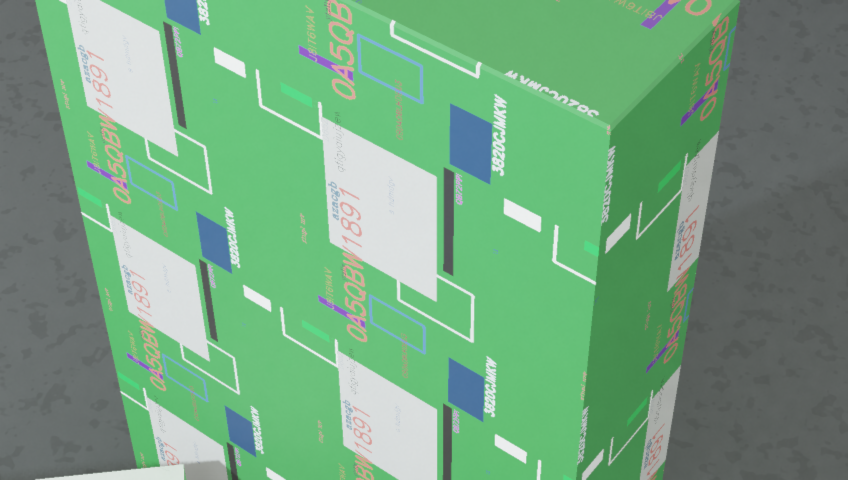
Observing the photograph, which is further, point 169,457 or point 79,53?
point 169,457

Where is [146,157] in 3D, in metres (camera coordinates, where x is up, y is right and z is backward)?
(0.023, -0.079, -0.483)

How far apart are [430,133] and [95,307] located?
14.09 inches

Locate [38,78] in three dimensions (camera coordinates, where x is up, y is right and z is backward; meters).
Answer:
(0.078, -0.185, -0.819)

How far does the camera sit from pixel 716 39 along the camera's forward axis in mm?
382

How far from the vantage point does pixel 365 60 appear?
1.285 ft

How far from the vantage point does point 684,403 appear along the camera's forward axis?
681mm

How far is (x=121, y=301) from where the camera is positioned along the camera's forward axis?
21.65 inches

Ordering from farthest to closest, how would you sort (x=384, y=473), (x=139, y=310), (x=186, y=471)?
(x=186, y=471) > (x=139, y=310) > (x=384, y=473)

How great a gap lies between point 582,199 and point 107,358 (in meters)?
0.370

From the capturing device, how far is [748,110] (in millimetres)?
800

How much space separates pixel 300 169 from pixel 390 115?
46mm

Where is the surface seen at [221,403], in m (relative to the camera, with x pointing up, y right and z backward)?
(-0.053, -0.065, -0.549)

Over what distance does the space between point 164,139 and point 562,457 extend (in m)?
0.139

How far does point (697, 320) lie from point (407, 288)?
297mm

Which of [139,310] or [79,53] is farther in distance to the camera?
[139,310]

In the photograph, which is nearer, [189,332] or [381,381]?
[381,381]

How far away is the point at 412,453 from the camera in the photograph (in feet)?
1.608

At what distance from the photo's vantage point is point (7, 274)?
731 millimetres

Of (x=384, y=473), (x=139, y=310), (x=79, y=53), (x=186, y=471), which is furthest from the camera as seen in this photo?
(x=186, y=471)

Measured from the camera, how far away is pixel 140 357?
567 millimetres

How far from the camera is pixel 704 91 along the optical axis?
391mm

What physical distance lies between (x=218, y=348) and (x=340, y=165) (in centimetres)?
12.3
